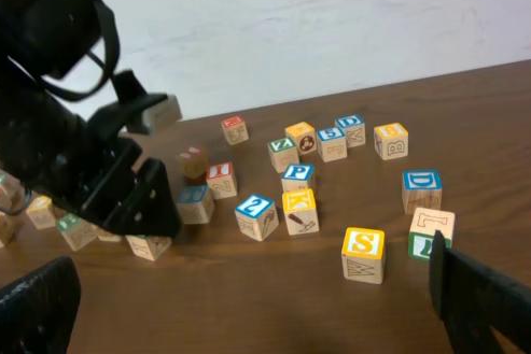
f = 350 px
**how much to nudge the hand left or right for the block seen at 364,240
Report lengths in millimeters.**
right: 89 mm

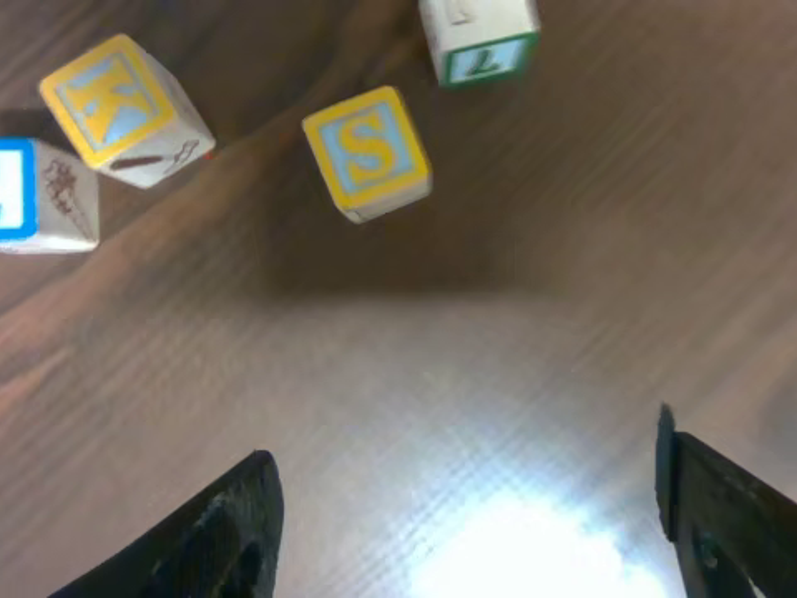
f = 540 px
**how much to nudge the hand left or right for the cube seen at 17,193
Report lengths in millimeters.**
left: 127 mm

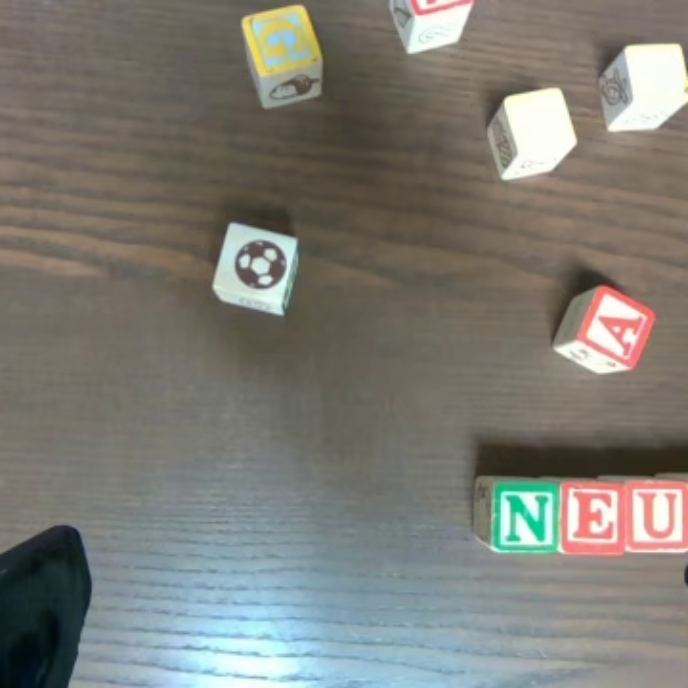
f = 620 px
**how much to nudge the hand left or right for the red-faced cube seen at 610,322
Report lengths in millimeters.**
right: 103 mm

